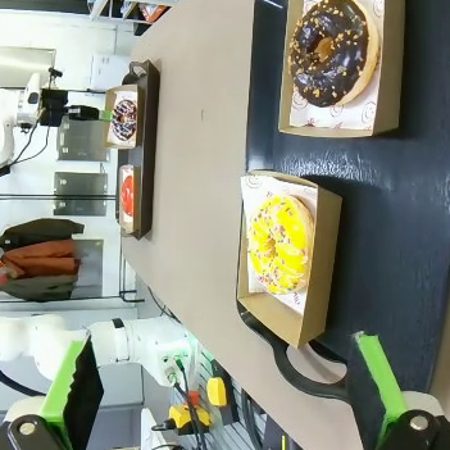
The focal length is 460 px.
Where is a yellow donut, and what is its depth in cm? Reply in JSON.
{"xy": [281, 228], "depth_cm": 42.7}
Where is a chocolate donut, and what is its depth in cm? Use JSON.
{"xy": [335, 42], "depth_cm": 34.2}
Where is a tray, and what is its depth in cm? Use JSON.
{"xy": [398, 180], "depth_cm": 33.1}
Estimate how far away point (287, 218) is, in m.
0.416
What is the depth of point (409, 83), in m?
0.316
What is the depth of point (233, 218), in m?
0.609
